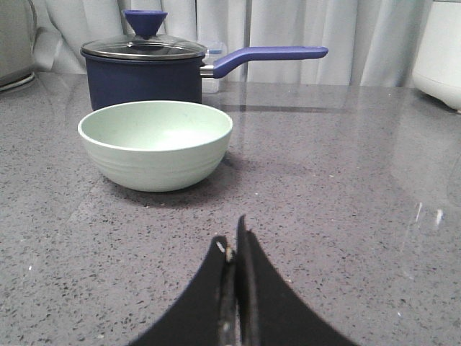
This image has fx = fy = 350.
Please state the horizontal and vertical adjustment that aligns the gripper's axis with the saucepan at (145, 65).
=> 10.6 centimeters to the left, 3.2 centimeters up
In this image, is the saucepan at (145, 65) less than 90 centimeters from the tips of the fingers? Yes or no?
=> Yes
